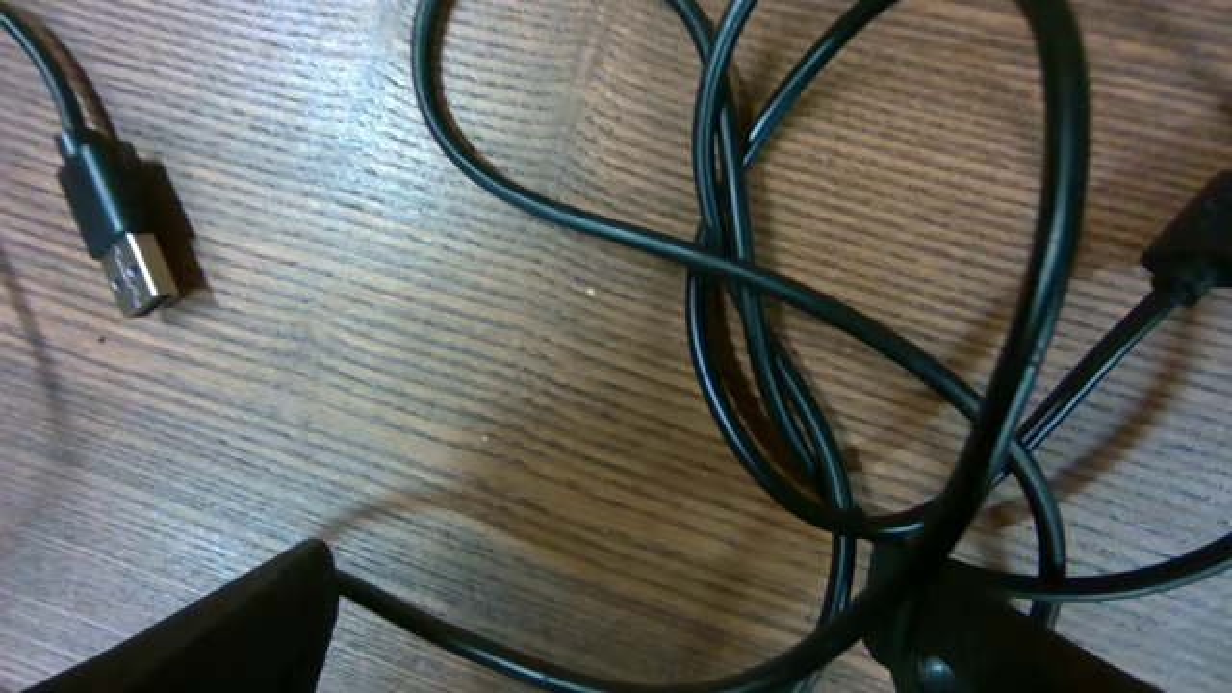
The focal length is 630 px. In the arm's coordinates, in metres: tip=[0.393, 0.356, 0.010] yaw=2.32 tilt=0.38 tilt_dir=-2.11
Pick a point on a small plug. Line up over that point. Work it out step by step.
Small plug: at (101, 176)
Where the gripper would land: (619, 533)
Gap right in the image ≈ -0.092 m
Gap up in the image ≈ 0.062 m
Image right, in the arm's axes = (cos(yaw), sin(yaw)) = (cos(2.32), sin(2.32)) = (-0.681, 0.732)
Image up, in the arm's axes = (-sin(yaw), cos(yaw)) = (-0.732, -0.681)
Move = gap right × image right + gap up × image up = -0.092 × (-0.681, 0.732) + 0.062 × (-0.732, -0.681) = (0.017, -0.110) m
Goal = tip + move = (0.393, 0.356) + (0.017, -0.110) = (0.410, 0.246) m
Distance to move = √(0.017² + (-0.110)²) = 0.111 m
Already lined up (within 0.02 m)? 0.111 ≥ 0.02, so no
